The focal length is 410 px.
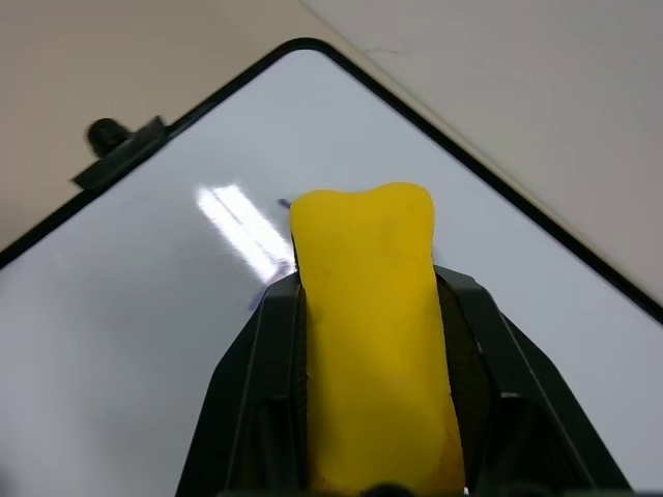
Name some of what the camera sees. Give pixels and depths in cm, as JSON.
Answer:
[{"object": "yellow block eraser", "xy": [373, 330], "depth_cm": 8.3}]

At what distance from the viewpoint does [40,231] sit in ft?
0.393

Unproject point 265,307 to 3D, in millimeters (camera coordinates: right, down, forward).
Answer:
(-12, 11, 79)

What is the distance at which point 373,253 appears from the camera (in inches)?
3.61

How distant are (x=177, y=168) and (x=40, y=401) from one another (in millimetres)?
73

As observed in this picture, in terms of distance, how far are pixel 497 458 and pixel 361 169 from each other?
87 mm

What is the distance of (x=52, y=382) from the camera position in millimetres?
105

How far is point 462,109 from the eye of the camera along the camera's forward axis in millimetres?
145

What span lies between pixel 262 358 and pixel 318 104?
0.313 ft

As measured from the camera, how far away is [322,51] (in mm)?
143

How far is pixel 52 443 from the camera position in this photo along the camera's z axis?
0.101m

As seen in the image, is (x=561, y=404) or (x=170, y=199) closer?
(x=561, y=404)

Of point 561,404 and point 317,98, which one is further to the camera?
point 317,98

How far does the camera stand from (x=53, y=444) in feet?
0.331

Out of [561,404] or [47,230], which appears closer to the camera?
[561,404]

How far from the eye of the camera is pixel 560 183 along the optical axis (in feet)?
0.448

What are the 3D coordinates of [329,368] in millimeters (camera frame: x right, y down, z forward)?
(1, 24, 81)

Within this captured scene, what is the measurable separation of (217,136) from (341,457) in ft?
0.328
